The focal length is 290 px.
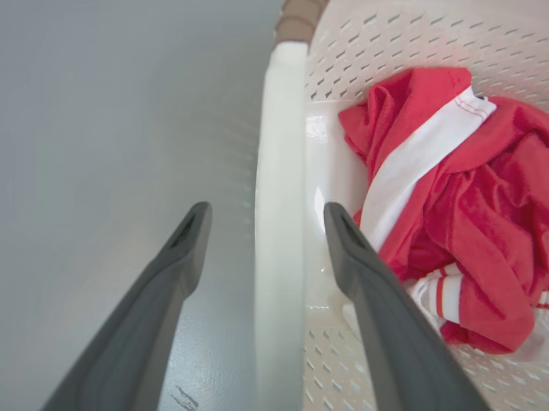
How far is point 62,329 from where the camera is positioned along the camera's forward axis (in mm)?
196

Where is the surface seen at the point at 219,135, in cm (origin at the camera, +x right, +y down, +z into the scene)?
(-4.1, -5.2, 20.8)

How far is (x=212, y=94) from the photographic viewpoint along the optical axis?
205mm

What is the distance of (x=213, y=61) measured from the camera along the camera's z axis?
204mm

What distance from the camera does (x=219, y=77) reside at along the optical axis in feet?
0.673

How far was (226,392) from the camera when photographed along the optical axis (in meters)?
0.211

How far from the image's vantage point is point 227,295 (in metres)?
0.209

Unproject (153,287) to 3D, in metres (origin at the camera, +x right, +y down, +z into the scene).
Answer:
(-0.031, 0.021, 0.071)

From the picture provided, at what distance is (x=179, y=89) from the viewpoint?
0.202 metres

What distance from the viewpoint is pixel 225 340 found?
210 millimetres

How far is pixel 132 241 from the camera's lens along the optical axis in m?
0.201

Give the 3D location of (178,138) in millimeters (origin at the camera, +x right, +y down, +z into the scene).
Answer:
(-71, -50, 204)
